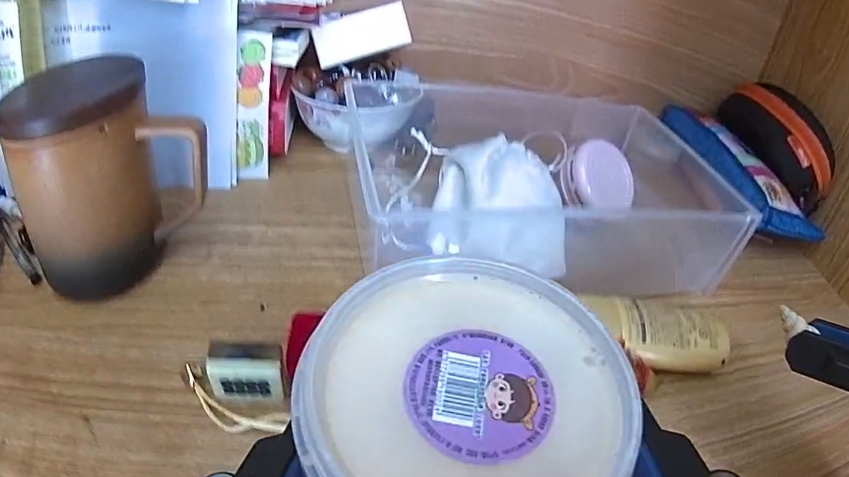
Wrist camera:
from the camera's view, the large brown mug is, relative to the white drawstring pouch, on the left.
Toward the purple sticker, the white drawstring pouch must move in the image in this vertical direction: down.
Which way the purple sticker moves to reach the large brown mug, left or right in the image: left.
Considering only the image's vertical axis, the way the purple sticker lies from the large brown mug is down.
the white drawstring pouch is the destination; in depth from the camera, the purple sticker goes farther
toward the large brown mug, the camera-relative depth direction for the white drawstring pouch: closer
